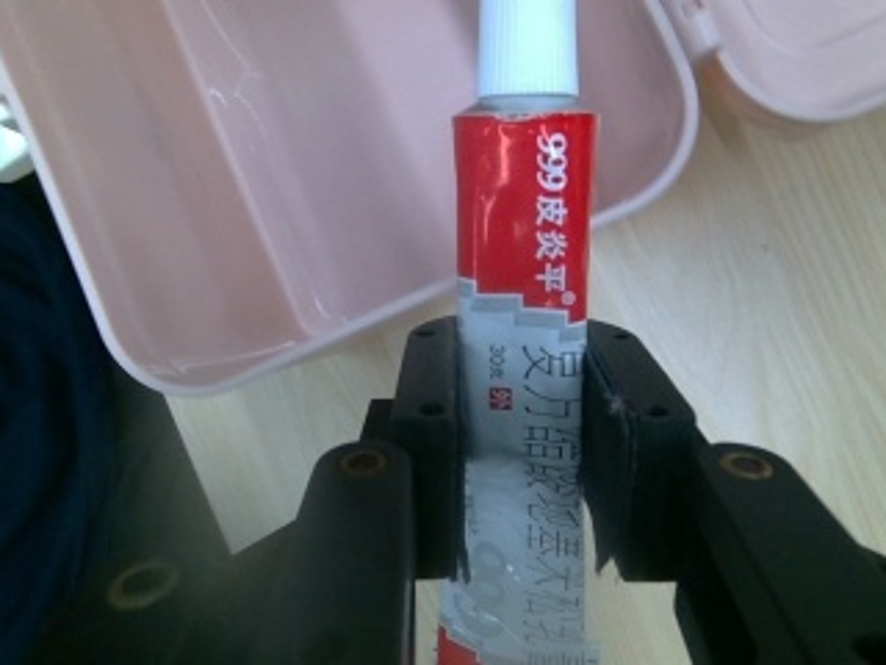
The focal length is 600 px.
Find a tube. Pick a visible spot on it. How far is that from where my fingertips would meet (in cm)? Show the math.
Where the fingertips would meet: pixel (511, 367), depth ≈ 11.2 cm
Tube: pixel (524, 131), depth ≈ 8.2 cm
Ahead = object depth − fingertip depth = 8.2 − 11.2 = -3.0 cm
Right of the fingertips ≈ -0.1 cm
Down from the fingertips ≈ -3.4 cm
Total distance = √(ahead² + right² + down²) = √((-3.0)² + (-0.1)² + (-3.4)²) = 4.5 cm
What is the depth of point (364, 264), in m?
0.275
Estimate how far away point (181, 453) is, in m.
0.335
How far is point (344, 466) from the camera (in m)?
0.071
